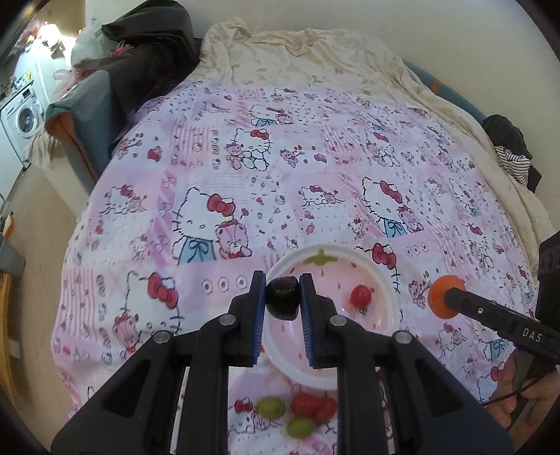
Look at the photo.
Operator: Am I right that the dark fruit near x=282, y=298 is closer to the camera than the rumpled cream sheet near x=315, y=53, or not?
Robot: yes
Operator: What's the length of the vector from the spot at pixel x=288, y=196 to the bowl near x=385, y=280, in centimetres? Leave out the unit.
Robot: 20.6
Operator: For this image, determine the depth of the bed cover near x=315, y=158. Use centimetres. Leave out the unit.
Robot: 42.5
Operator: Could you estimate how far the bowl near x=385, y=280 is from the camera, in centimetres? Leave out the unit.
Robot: 28.6
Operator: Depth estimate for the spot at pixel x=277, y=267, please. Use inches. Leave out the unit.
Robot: 10.7
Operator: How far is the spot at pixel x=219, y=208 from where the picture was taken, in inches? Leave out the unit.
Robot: 12.5
